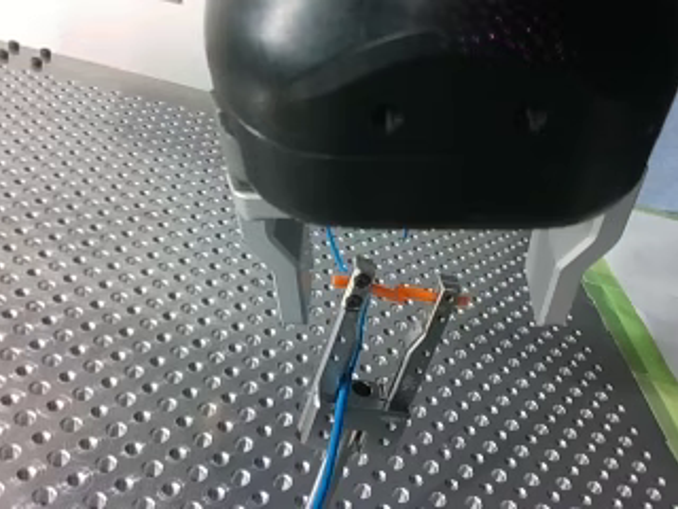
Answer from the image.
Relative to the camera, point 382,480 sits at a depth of 33 centimetres.
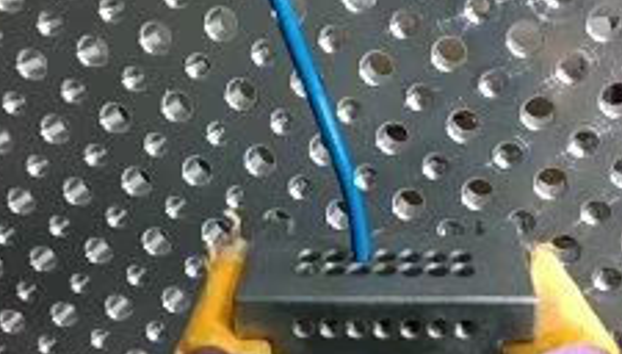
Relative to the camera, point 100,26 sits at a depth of 24 centimetres.
